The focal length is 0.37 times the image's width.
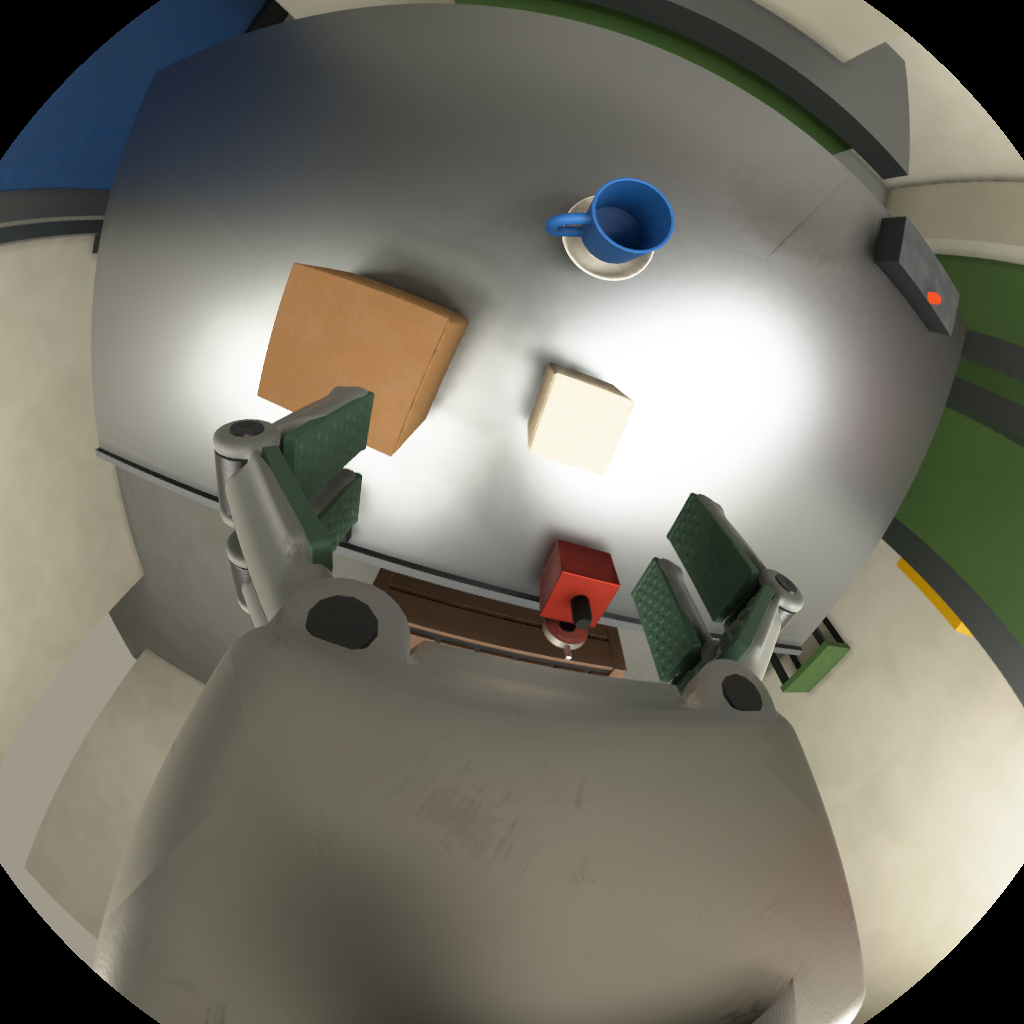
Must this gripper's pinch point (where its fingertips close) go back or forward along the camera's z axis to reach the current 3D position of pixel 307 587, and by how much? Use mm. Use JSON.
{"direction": "back", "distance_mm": 89}

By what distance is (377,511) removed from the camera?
0.549 m

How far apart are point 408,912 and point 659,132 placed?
0.599m

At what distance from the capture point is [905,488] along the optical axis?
0.484 m

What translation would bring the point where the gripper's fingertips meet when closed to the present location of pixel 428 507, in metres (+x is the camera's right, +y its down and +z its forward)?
(-0.126, -0.004, 0.414)

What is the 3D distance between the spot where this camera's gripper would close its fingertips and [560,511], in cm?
41.6

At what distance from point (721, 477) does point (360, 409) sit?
53.9 centimetres

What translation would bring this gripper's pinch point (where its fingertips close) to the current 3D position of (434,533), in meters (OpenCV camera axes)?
(-0.122, 0.035, 0.436)

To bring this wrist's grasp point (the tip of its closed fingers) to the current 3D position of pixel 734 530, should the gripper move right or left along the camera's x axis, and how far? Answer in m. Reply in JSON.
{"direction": "right", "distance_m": 0.067}

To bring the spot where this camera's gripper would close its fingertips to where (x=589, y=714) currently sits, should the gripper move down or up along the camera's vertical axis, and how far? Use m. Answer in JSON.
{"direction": "down", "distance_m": 0.024}

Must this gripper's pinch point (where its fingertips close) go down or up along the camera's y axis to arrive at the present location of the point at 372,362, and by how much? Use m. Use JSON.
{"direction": "up", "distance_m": 0.138}

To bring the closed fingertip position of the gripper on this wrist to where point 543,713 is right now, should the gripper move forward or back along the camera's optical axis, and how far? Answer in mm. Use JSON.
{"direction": "back", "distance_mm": 95}

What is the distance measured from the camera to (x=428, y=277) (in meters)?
0.387

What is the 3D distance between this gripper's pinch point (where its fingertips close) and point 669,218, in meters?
0.287

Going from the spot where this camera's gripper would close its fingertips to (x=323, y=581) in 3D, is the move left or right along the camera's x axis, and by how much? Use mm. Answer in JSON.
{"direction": "left", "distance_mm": 26}

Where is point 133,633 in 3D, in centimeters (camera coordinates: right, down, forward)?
(-397.8, 127.7, 233.4)

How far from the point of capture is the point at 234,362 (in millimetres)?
431

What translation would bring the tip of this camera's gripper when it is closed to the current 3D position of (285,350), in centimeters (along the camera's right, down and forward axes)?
(-23.2, -16.1, 17.8)

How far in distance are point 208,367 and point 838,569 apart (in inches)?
49.40

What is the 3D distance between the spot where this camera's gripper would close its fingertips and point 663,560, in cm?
6.0
